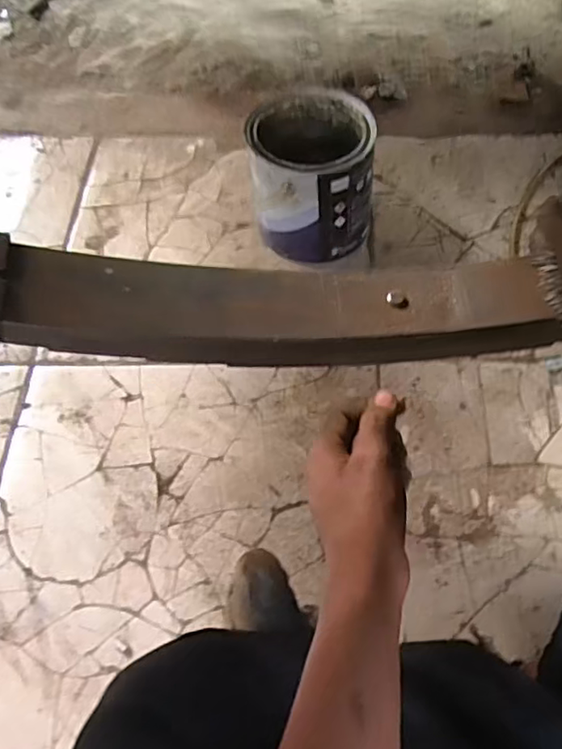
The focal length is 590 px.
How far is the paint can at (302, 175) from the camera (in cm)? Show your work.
Endpoints: (314, 87), (315, 264)
Real size ≈ 22.4 cm
Apparent size = √((315 - 314)² + (264 - 87)²) = 177 px
Depth = focal length · real size / apparent size = 590 · 22.4 / 177 = 74.7 cm
